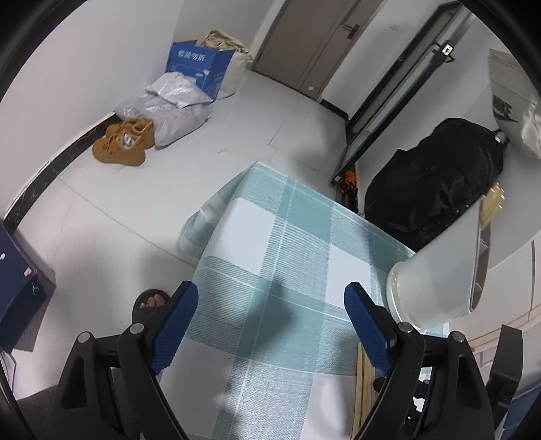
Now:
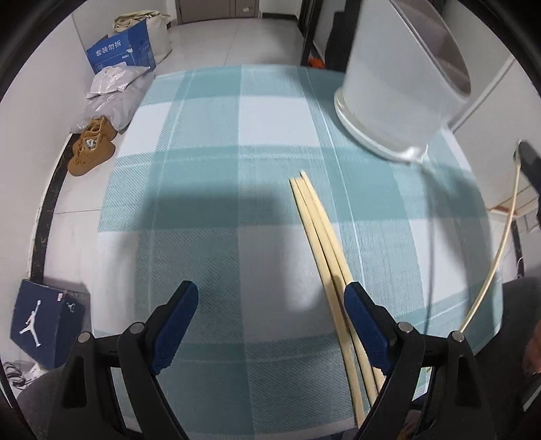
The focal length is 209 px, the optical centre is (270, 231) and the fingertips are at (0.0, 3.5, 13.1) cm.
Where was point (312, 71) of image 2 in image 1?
[377, 234]
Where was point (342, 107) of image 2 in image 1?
[394, 286]
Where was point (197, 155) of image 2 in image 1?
[294, 300]
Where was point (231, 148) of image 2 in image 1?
[320, 304]
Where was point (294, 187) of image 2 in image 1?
[358, 350]
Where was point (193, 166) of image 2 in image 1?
[290, 310]
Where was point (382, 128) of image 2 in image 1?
[413, 317]
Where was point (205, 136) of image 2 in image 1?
[302, 281]
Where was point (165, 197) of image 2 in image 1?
[263, 333]
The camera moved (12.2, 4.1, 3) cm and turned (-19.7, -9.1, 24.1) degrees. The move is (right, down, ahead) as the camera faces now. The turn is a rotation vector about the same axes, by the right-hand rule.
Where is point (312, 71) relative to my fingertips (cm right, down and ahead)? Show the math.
Match in image 1: (377, 234)
Lens distortion: large, but it has little effect on this depth
Corrected for the turn = (377, 234) rotated by (19.7, 9.1, -24.1) degrees = (409, 94)
Disparity in x = 409 - 312 = 97 px
Pixels from centre = 409 - 270 = 139 px
Depth = (focal length × move right - pixels from centre × move ahead) / disparity = (209 × 12.2 - 139 × 3) / 97 = (2549.8 - 417) / 97 = 2132.8 / 97 = 22.0 cm
Right of the camera ≈ 5.8 cm
Down from the camera ≈ -21.8 cm
From the fingertips = (right, down, depth) - fingertips = (5.8, -21.8, 22.0) - (0.0, 3.5, 13.1) = (5.8, -25.3, 8.9) cm
Would the fingertips close on that exact spot? no
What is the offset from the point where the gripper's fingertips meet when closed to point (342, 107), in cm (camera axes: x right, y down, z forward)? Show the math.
Match in image 1: (394, 286)
Lens distortion: too large to triangulate
Depth ≈ 15.8 cm
Right of the camera ≈ 6.5 cm
Down from the camera ≈ -11.2 cm
From the fingertips = (right, down, depth) - fingertips = (6.5, -11.2, 15.8) - (0.0, 3.5, 13.1) = (6.5, -14.7, 2.7) cm
Would the fingertips close on that exact spot? no
